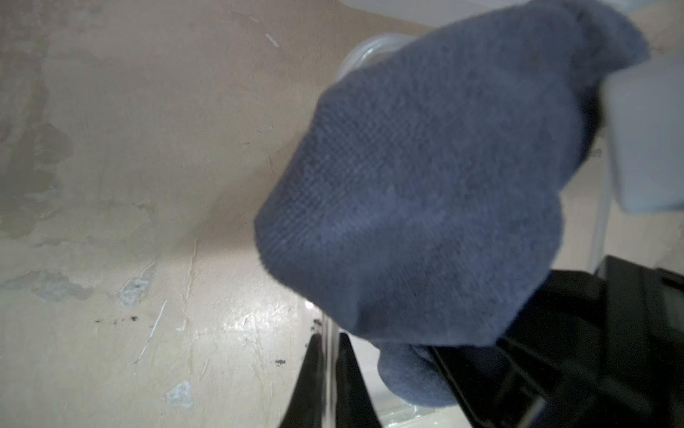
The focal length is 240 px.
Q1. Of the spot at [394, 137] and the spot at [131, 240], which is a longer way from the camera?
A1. the spot at [131, 240]

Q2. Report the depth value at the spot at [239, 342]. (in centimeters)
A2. 15.7 cm

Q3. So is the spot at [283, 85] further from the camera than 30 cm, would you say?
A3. no

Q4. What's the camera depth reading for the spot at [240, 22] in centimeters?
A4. 13.8 cm

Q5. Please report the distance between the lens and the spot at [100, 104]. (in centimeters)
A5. 12.7 cm

